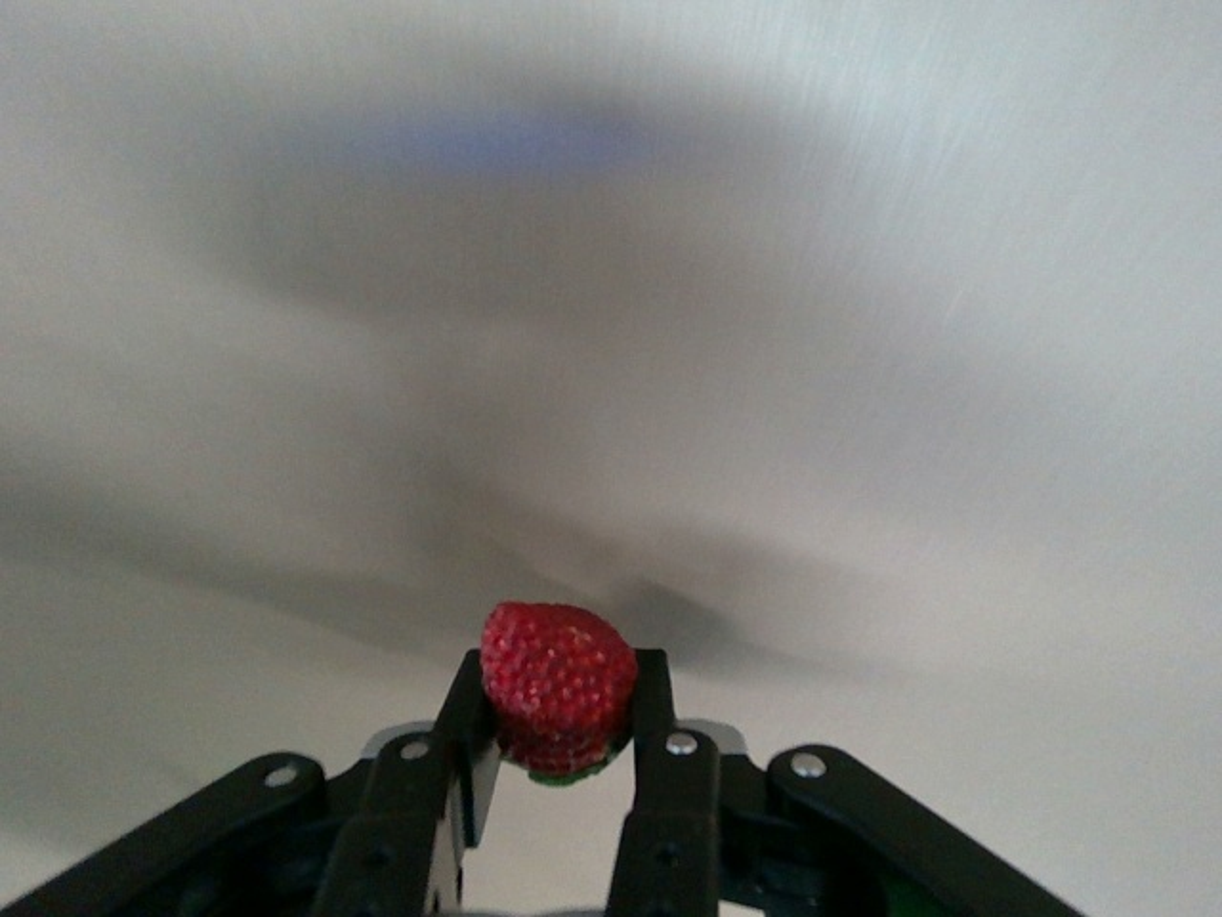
* **the red strawberry depth estimate:** 12.9 cm
* **width of the red strawberry in scene:** 2.5 cm
